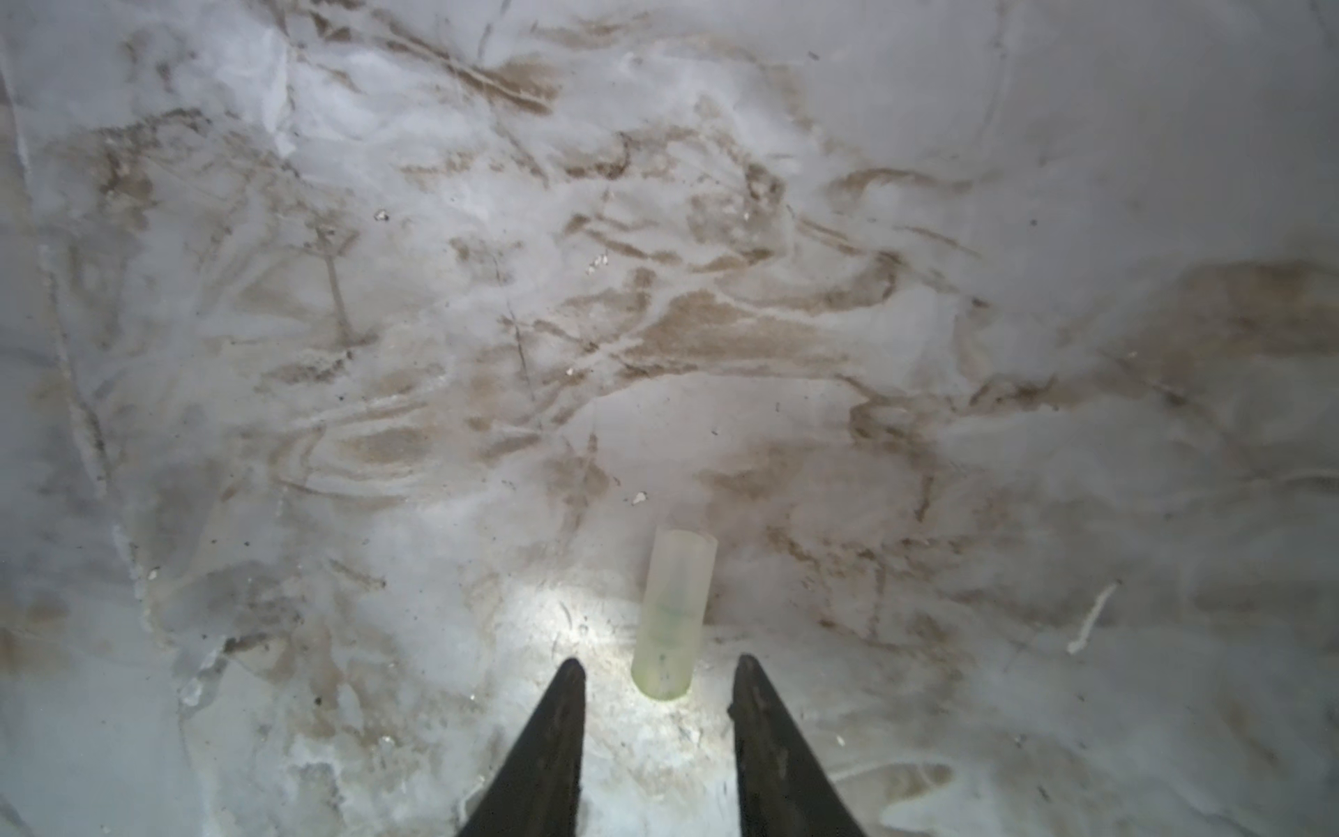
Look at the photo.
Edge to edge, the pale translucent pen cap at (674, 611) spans 1.6 centimeters.
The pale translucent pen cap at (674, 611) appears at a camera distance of 12.3 centimeters.
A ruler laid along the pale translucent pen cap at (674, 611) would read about 4.3 centimeters.
